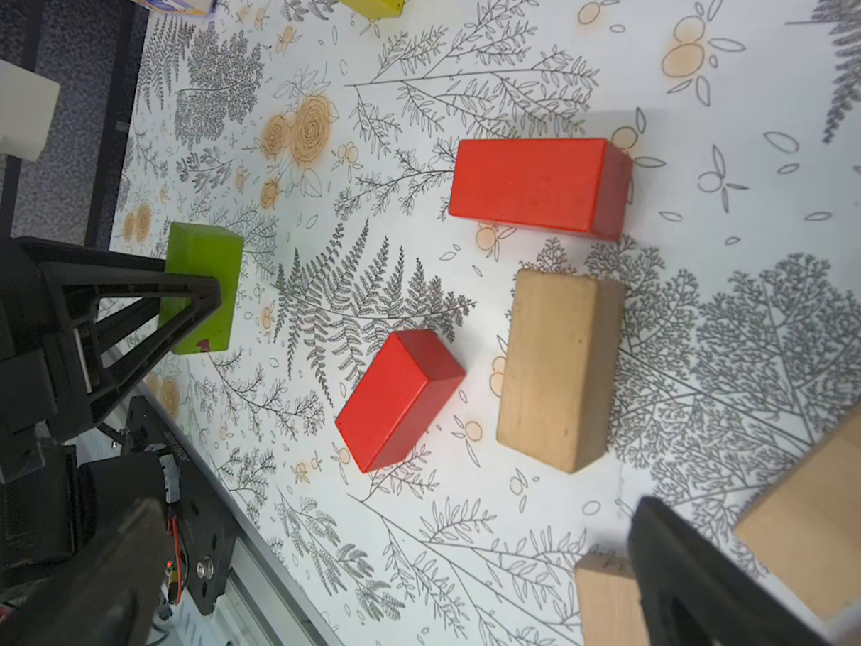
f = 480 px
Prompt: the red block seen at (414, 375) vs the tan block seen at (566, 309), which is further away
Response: The more distant is the red block.

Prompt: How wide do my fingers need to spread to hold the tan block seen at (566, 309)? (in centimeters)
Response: 3.6 cm or so.

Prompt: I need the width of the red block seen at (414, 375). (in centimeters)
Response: Roughly 3.7 cm.

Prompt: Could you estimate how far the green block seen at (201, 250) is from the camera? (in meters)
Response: Roughly 0.241 m from the viewpoint.

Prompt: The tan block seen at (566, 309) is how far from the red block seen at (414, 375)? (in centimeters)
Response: Roughly 7.1 cm in a straight line.

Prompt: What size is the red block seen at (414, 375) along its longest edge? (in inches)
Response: Maybe 2.5 in.

